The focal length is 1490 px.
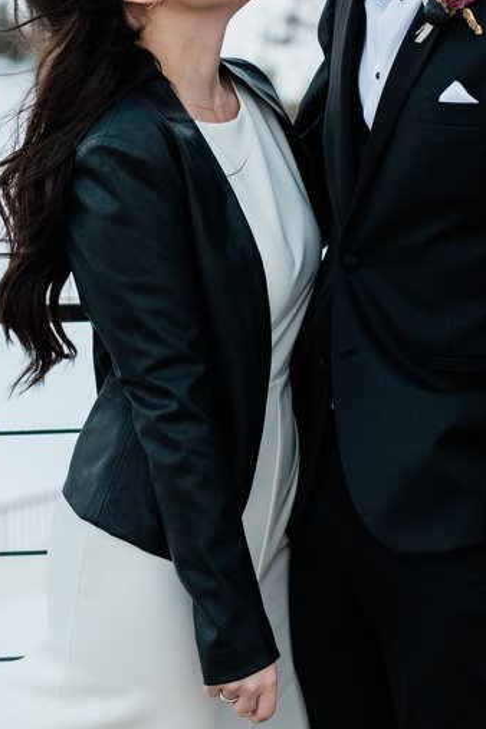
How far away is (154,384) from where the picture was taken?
1681mm

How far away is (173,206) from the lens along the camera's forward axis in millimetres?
1685

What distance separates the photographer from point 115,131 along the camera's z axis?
170 centimetres

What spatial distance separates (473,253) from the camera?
5.38 feet

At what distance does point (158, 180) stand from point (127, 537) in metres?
0.42

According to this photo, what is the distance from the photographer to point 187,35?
5.99ft

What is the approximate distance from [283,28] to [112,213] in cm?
2590

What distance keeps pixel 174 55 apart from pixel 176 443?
495 millimetres

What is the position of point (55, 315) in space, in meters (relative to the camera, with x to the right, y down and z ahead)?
(-0.24, -0.06, 1.91)

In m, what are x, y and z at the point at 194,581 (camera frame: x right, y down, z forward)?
(-0.05, 0.24, 1.72)

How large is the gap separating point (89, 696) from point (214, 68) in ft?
2.57

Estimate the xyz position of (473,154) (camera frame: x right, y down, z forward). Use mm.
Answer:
(251, -228, 1606)

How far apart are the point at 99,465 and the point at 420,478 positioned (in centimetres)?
38

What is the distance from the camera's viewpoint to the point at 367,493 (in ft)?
5.66

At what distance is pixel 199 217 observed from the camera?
170 centimetres

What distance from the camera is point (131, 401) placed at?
1.72m

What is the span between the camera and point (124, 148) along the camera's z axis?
167cm

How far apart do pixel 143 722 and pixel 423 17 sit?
2.95 ft
